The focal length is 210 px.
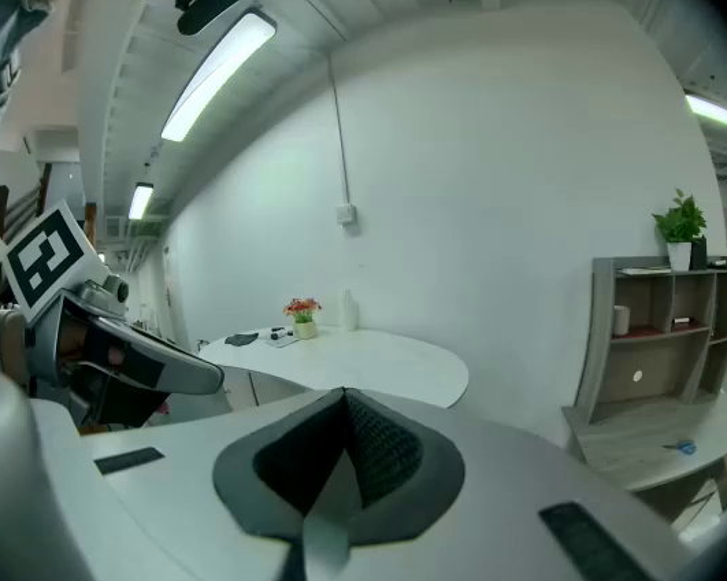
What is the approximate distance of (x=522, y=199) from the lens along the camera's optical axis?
64.0cm

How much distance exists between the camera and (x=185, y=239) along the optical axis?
2.163 meters

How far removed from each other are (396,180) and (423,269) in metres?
0.414

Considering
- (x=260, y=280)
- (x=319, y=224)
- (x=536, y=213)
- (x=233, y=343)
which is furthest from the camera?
(x=260, y=280)

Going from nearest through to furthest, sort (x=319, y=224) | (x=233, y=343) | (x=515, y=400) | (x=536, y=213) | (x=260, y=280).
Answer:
(x=536, y=213) → (x=515, y=400) → (x=233, y=343) → (x=319, y=224) → (x=260, y=280)

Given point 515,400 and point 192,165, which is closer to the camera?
point 515,400

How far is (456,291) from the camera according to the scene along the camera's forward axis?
795 millimetres

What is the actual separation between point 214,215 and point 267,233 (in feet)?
3.171

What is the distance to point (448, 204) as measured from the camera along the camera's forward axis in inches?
30.47

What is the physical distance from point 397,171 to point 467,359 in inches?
33.79

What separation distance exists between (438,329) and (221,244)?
1908mm

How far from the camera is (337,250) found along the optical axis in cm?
104.7

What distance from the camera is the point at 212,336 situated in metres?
1.945

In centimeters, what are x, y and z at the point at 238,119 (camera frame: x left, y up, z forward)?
(112.6, 159.7, 140.8)

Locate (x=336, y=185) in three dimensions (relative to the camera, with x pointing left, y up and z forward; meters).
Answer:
(0.137, 0.548, 1.010)

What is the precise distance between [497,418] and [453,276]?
2.144ft

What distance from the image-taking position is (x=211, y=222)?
172.7cm

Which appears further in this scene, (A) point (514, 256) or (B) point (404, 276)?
(B) point (404, 276)

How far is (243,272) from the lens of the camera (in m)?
1.493

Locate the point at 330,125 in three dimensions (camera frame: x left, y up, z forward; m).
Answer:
(0.172, 0.933, 0.983)

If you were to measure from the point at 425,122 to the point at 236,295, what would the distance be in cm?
177.1

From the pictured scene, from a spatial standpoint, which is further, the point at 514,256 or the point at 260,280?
the point at 260,280

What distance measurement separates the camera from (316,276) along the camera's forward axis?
112.7cm
